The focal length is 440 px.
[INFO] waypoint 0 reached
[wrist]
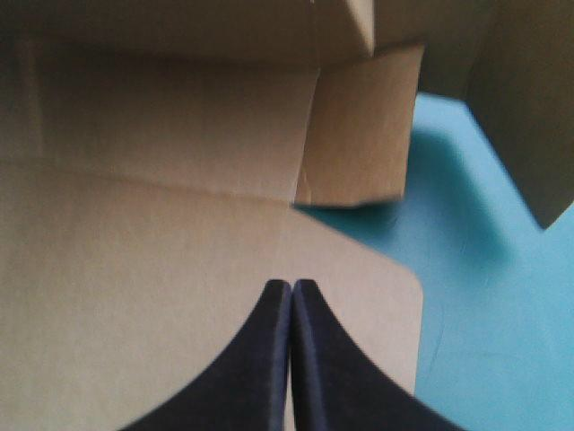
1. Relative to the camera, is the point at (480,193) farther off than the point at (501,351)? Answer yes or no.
Yes.
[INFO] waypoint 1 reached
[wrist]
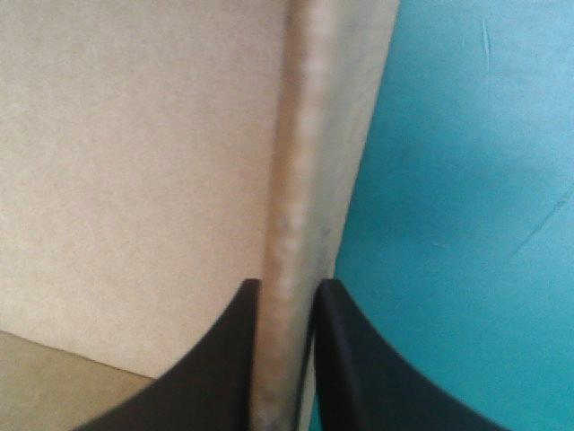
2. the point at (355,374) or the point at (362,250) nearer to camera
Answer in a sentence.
When the point at (355,374) and the point at (362,250) are compared by distance to the camera, the closer is the point at (355,374).
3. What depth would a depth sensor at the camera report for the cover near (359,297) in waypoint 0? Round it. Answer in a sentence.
The distance from the camera to the cover near (359,297) in waypoint 0 is 28 centimeters.
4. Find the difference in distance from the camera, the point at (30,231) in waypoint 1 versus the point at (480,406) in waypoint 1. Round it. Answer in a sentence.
Depth-wise, the point at (30,231) in waypoint 1 exceeds the point at (480,406) in waypoint 1 by 3 centimeters.
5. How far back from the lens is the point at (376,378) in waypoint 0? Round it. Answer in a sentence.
Along the camera's viewing axis, the point at (376,378) in waypoint 0 is 7 centimeters out.
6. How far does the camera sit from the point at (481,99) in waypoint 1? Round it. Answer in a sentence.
The point at (481,99) in waypoint 1 appears at a camera distance of 13 centimeters.
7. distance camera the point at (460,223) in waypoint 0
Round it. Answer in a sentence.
The range from the camera to the point at (460,223) in waypoint 0 is 29 centimeters.
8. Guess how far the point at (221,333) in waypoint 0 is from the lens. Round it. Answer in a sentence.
The distance between the lens and the point at (221,333) in waypoint 0 is 28 centimeters.
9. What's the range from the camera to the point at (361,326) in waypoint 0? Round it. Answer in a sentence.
The camera sees the point at (361,326) in waypoint 0 at a depth of 27 centimeters.
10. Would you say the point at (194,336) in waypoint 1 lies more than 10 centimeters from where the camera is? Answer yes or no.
Yes.
